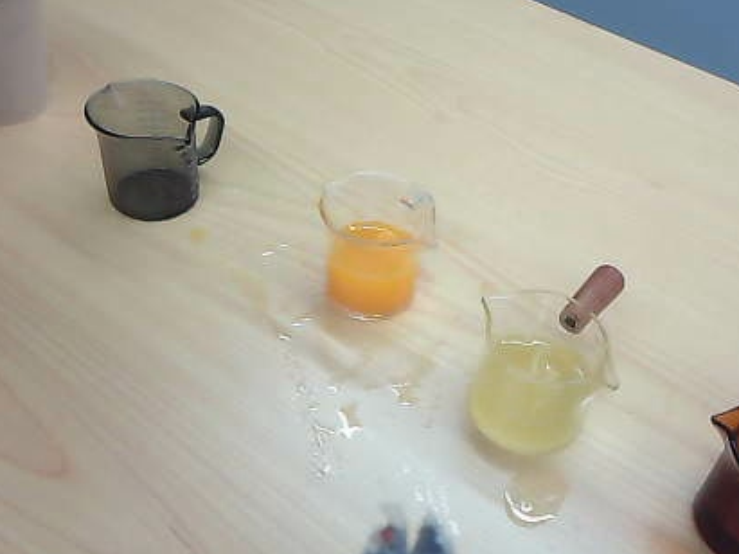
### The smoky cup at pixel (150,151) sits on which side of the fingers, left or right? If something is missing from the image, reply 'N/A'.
left

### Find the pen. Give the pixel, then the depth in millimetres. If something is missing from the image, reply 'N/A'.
N/A

